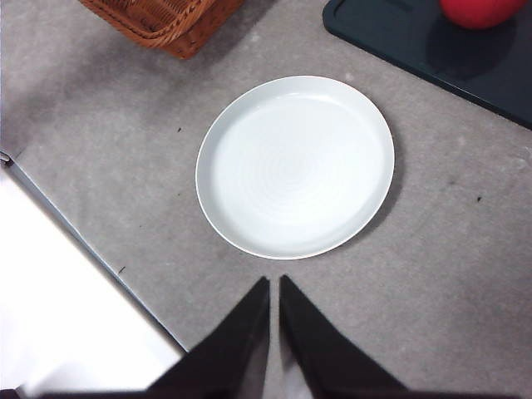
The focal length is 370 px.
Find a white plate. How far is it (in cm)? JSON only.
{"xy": [294, 166], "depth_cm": 35.9}
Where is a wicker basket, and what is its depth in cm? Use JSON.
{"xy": [178, 27], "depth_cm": 38.2}
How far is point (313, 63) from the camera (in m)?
0.40
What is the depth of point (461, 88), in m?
0.34
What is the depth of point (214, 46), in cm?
44.2
